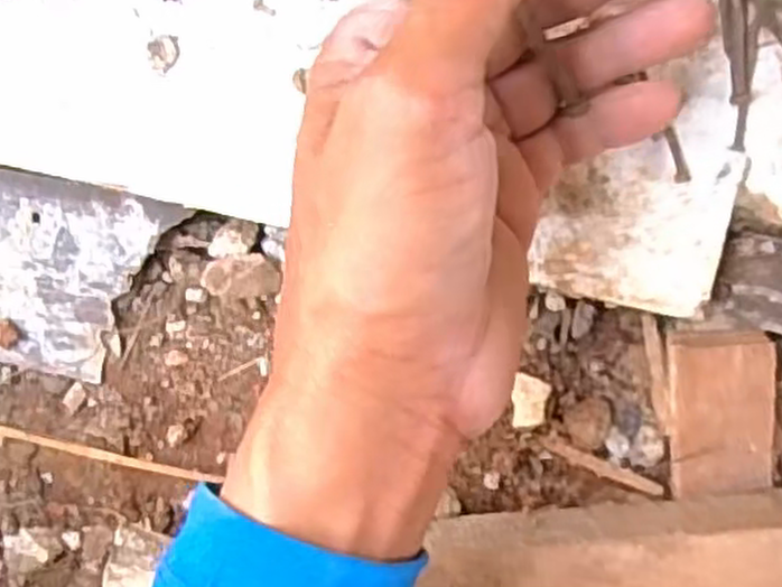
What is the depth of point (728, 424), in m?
0.32
